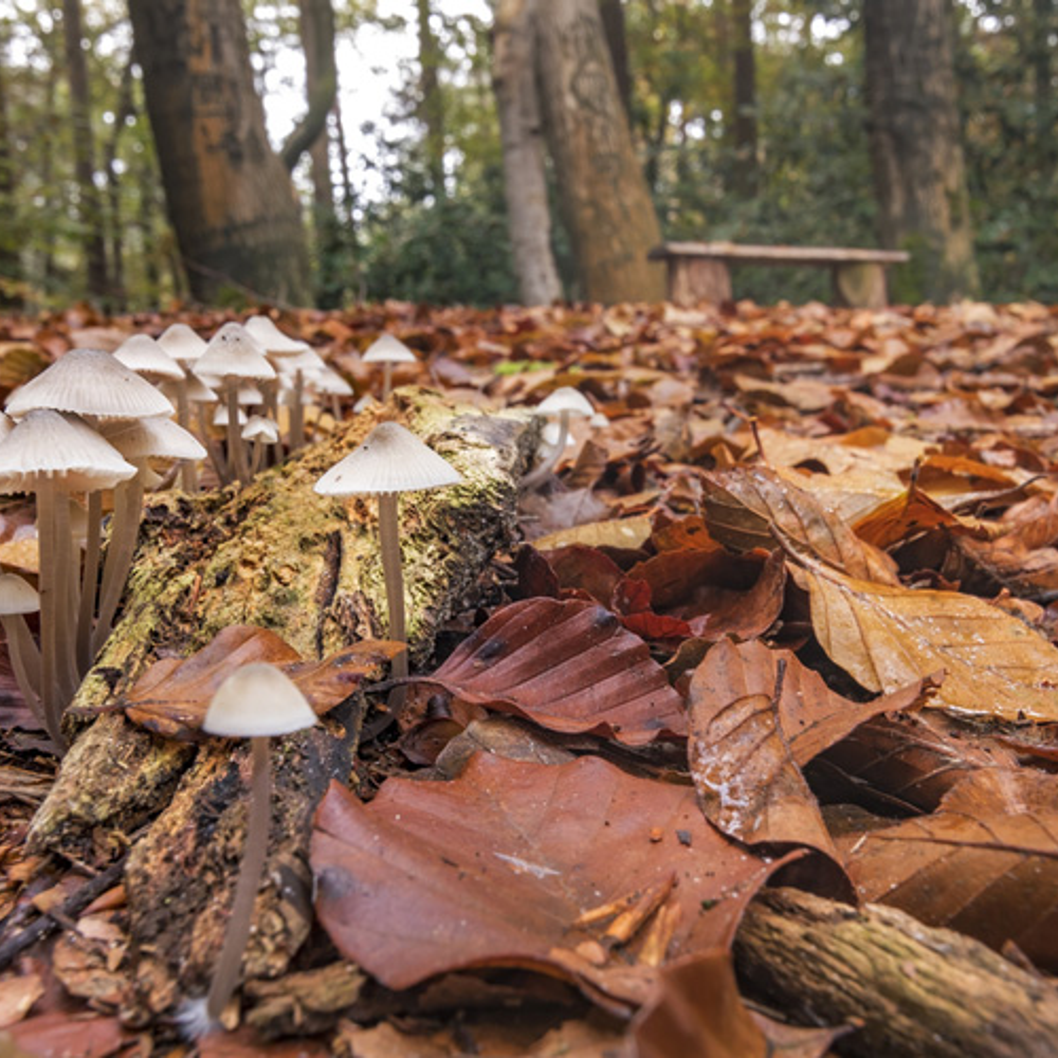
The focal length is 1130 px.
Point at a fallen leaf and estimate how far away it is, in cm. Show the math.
Location: (525, 872)
Opposite edges: (314, 868), (762, 877)
Apparent size = sqrt((762 - 314)^2 + (877 - 868)^2) = 448 px
Physical size ≈ 7.4 cm
Distance from the camera = focal length * physical size / apparent size = 1130 * 7.4 / 448 = 18.7 cm
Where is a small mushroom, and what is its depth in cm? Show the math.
Location: (257, 722)
Opposite edges: (210, 1031), (269, 667)
Apparent size = sqrt((269 - 210)^2 + (1031 - 667)^2) = 369 px
Physical size ≈ 5.6 cm
Distance from the camera = focal length * physical size / apparent size = 1130 * 5.6 / 369 = 17.1 cm
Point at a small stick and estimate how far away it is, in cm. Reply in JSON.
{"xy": [45, 923], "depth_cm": 19.1}
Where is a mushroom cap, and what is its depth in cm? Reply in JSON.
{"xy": [49, 458], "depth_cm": 21.9}
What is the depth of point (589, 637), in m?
0.250
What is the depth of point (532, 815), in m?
0.202
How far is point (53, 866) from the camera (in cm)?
20.6
